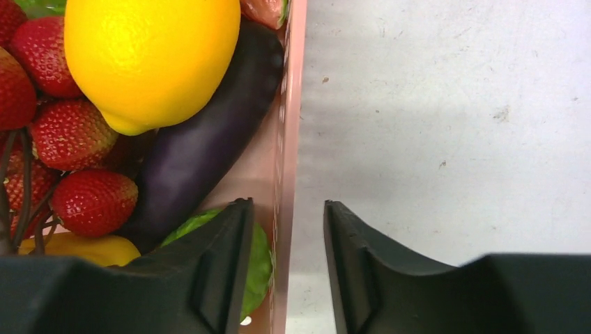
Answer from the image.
Prompt: State the lateral offset of the yellow bell pepper with respect to the gripper tips. Roughly is fine.
Response: It comes to 4 inches left.

Prompt: does the gripper need to shift left to line up with the lemon seen at column 148, row 48
Response: yep

Prompt: Report the depth value at the yellow bell pepper. Roughly is fine.
Response: Somewhere near 6 inches.

